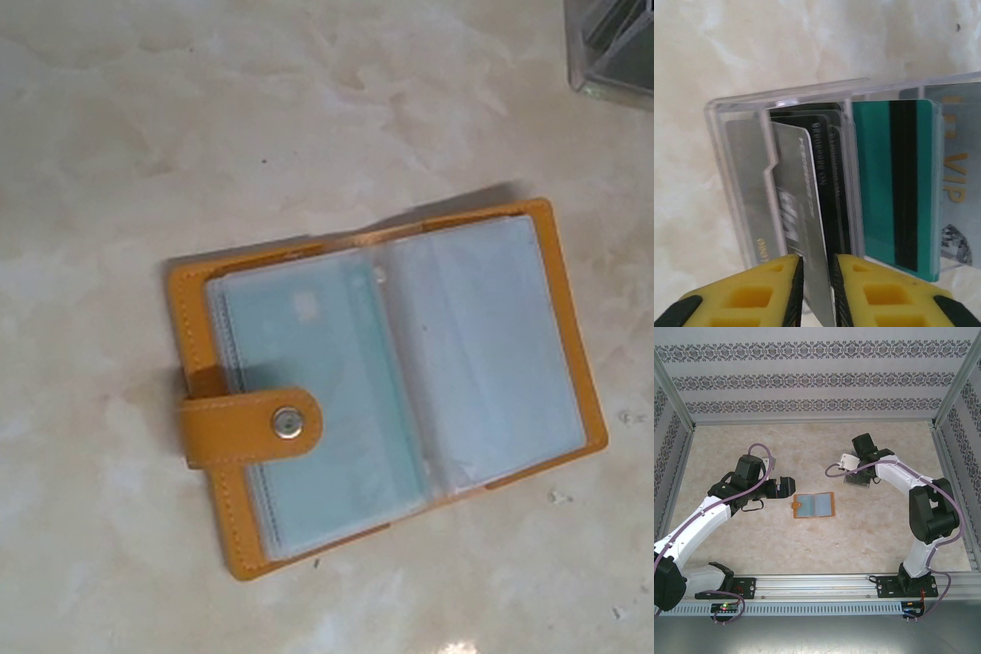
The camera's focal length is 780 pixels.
**fingertips to the teal credit card located at x=315, y=391 under 100 mm? Answer yes or no.**
No.

